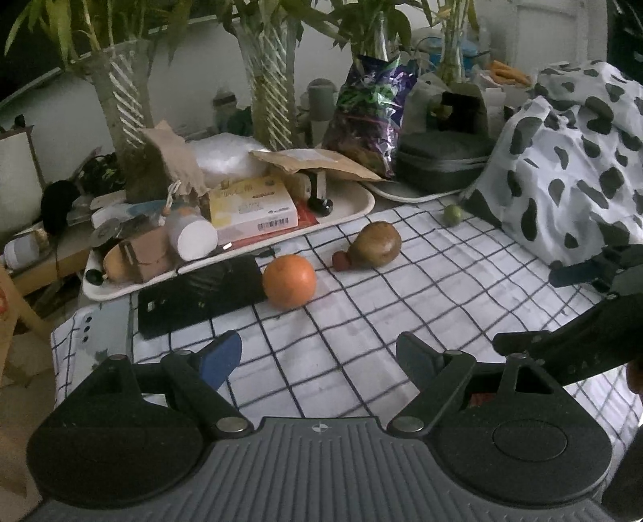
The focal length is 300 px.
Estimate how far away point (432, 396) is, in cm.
7.0
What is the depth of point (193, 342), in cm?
26.4
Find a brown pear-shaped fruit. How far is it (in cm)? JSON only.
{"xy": [376, 245], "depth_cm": 31.9}
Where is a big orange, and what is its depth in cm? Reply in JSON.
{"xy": [289, 278], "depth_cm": 26.8}
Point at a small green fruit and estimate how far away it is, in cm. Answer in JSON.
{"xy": [452, 216], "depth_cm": 38.7}
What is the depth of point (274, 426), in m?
0.061
